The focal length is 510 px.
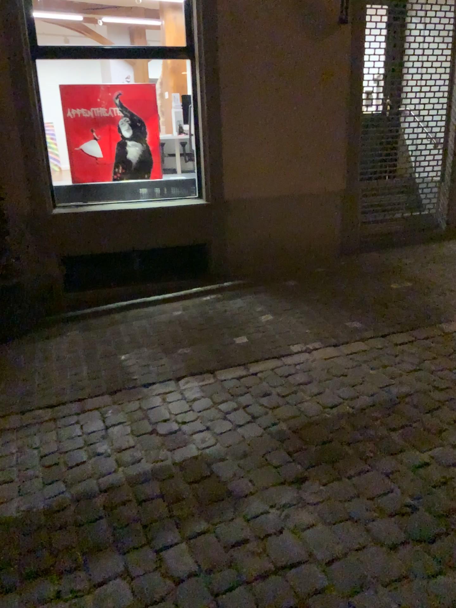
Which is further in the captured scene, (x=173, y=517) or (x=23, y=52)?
(x=23, y=52)

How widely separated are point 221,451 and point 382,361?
1391mm

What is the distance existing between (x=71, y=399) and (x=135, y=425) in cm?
62

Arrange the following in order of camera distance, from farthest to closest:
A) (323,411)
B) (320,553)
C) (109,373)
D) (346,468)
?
(109,373) → (323,411) → (346,468) → (320,553)

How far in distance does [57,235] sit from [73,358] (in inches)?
56.8

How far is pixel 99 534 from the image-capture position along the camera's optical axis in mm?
2027

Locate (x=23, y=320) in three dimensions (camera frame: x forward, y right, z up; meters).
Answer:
(4.29, -1.72, -0.20)

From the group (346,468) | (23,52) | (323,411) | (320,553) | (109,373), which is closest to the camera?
(320,553)

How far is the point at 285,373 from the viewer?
10.8ft

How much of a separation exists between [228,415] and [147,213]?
2.69m

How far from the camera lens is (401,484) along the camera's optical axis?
2.12 meters

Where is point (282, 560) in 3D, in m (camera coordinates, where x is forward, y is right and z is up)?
(1.80, 0.20, -0.94)

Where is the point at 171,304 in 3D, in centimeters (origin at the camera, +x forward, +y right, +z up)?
(466, -52, -6)

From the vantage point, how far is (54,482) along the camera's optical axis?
241 cm

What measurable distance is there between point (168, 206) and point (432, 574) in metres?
3.98

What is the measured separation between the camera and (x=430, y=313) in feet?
13.2

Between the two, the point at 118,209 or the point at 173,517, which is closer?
the point at 173,517

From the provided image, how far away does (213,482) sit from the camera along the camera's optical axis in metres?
2.26

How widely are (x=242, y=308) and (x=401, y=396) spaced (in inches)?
72.6

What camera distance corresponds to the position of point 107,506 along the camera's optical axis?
2.19 meters

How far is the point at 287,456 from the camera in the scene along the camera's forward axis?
240cm

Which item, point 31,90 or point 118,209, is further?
point 118,209

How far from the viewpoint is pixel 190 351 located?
3730mm
